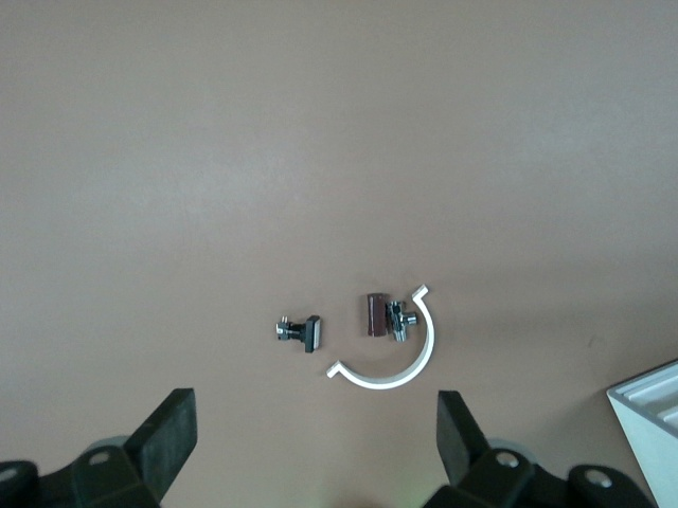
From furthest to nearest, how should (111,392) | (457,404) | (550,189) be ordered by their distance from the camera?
1. (111,392)
2. (550,189)
3. (457,404)

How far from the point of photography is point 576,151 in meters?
0.595

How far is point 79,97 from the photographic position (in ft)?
1.992

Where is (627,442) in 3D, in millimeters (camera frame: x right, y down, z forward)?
(447, 289, 637)

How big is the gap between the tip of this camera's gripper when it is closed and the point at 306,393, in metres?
0.504

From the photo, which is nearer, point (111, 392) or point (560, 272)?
point (560, 272)

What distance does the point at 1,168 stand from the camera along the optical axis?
0.621 m

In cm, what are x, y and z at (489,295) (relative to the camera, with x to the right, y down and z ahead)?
(22.3, 5.6, 62.0)

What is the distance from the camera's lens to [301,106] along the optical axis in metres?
0.600

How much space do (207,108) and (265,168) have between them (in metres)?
0.123

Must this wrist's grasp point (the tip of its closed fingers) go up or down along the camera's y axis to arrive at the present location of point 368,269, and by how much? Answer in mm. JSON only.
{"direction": "up", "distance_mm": 46}

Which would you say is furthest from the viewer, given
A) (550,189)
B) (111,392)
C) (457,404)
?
(111,392)

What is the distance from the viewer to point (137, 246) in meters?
0.628

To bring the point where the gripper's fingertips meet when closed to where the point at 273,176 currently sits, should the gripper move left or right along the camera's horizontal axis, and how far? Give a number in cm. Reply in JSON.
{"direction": "left", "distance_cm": 9.2}

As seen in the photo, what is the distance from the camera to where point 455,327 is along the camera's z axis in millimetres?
626

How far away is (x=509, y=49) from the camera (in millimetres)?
583

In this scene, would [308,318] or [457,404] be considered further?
[308,318]

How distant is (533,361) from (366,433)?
0.283 m

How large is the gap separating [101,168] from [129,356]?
0.964 feet

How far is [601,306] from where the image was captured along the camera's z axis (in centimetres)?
61.7

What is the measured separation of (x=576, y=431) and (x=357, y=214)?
48.3 cm

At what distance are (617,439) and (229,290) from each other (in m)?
0.648

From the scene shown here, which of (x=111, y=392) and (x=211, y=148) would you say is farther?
(x=111, y=392)

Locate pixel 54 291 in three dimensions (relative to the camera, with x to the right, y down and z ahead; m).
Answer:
(-0.452, 0.052, 0.639)

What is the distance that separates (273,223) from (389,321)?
0.747ft

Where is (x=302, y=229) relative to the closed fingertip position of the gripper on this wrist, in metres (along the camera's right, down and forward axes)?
(-0.049, -0.106, 0.454)

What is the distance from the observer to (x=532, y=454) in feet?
2.110
